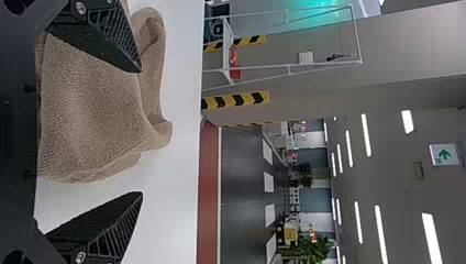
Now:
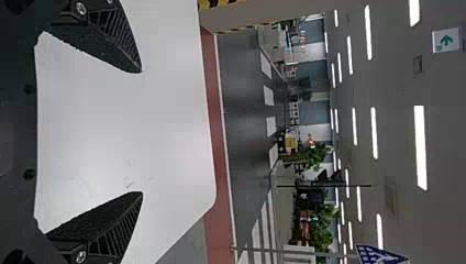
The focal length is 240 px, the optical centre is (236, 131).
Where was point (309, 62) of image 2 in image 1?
[309, 148]
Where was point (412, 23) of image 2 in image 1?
[407, 131]
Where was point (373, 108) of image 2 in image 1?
[377, 206]
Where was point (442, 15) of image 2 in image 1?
[435, 129]
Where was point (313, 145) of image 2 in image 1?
[315, 239]
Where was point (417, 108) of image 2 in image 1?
[425, 216]
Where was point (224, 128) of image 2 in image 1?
[219, 221]
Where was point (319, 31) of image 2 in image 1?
[319, 121]
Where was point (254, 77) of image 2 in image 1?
[254, 164]
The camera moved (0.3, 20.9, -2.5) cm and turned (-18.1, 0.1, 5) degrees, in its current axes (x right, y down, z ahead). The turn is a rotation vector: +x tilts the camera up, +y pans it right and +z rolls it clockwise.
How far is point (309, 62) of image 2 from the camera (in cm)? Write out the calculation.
Same point in image 1: (309, 148)
Lens distortion: small
Without the rotation = (309, 148) rotated by (18.1, -0.1, -5) degrees = (309, 64)
Shift in y = 64 - 62 = 2 px, too small to triangulate
Estimated depth ≈ 1134.7 cm
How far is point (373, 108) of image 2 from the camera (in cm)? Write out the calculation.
Same point in image 1: (377, 206)
Lens distortion: small
Without the rotation = (377, 206) rotated by (18.1, -0.1, -5) degrees = (374, 116)
Shift in y = 116 - 108 = 8 px, too small to triangulate
Estimated depth ≈ 596.7 cm
